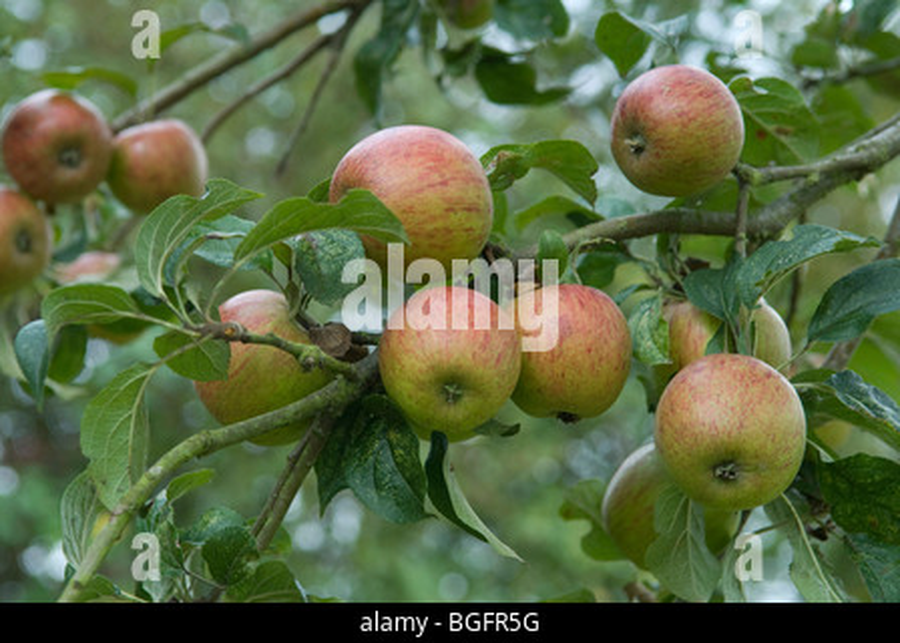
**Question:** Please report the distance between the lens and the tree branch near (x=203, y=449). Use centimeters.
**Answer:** 62.0

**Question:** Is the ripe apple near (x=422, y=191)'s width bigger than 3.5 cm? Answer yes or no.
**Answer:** yes

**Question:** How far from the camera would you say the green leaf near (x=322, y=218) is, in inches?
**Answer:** 25.1

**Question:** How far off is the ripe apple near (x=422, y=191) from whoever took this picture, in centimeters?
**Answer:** 67.9

